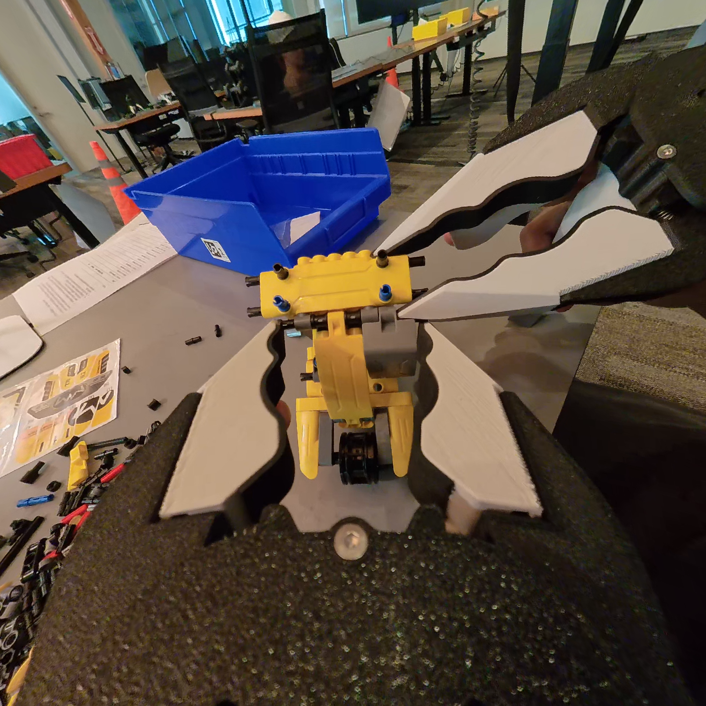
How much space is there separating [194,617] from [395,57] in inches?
138.76

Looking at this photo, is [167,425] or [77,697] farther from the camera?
[167,425]

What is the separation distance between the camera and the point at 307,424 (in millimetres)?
170

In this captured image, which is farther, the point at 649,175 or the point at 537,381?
the point at 537,381

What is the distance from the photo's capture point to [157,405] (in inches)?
10.23

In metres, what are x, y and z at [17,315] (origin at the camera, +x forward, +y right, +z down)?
(0.428, -0.485, -0.054)

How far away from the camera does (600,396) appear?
0.324 meters

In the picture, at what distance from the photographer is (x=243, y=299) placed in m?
0.352

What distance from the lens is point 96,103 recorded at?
13.750 ft

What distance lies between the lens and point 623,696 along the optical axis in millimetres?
37

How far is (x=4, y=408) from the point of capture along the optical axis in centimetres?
30.0

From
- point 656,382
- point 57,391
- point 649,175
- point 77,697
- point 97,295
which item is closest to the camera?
point 77,697

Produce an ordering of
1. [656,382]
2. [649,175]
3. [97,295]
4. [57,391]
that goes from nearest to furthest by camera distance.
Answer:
[649,175] < [57,391] < [97,295] < [656,382]

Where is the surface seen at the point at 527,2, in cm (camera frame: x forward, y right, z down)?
(436.4, 257.6, -516.0)

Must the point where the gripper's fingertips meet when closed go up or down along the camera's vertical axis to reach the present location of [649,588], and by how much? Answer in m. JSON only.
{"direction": "down", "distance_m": 0.054}

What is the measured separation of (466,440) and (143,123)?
518.5 centimetres

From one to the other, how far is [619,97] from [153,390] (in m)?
0.360

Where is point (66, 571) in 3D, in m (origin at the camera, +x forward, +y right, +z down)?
(0.051, -0.050, 0.038)

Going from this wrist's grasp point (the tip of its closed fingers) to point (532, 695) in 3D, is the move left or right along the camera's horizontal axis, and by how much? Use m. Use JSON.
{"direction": "right", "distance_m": 0.023}

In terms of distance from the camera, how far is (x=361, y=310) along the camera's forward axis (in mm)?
139

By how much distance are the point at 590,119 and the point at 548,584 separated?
164mm

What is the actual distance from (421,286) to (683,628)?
0.304m

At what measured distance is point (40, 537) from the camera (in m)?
0.202

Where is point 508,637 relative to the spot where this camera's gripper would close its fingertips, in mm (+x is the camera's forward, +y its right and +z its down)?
(-111, 22, 55)

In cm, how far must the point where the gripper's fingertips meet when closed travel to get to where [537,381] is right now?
14.7

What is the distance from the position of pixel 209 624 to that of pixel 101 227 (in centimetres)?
233.3

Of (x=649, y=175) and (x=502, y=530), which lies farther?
(x=649, y=175)
